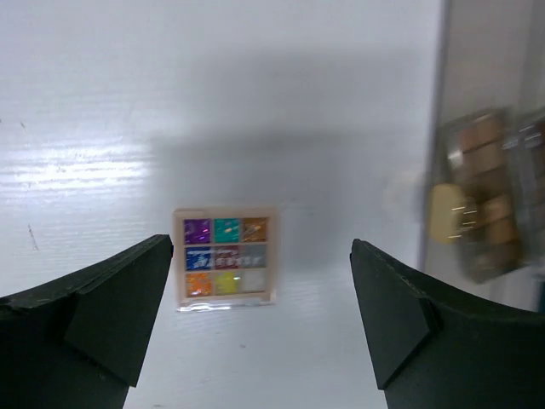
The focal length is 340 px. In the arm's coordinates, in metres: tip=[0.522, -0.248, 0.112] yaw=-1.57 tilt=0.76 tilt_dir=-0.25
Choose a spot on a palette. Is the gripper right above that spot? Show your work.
Palette: at (226, 247)
Going straight down, the gripper lands at: (236, 213)
Error right in the image ≈ -0.008 m
Error up in the image ≈ -0.024 m
Image right, in the arm's axes = (cos(yaw), sin(yaw)) = (cos(-1.57), sin(-1.57)) = (0.001, -1.000)
Image up, in the arm's axes = (-sin(yaw), cos(yaw)) = (1.000, 0.001)
Move = error right · image right + error up · image up = -0.008 · (0.001, -1.000) + (-0.024) · (1.000, 0.001) = (-0.024, 0.008) m
New position = tip + move = (0.522, -0.248) + (-0.024, 0.008) = (0.498, -0.240) m
Length of the move = √((-0.024)² + 0.008²) = 0.025 m
Lined up (within 0.02 m)? 0.025 ≥ 0.02, so no
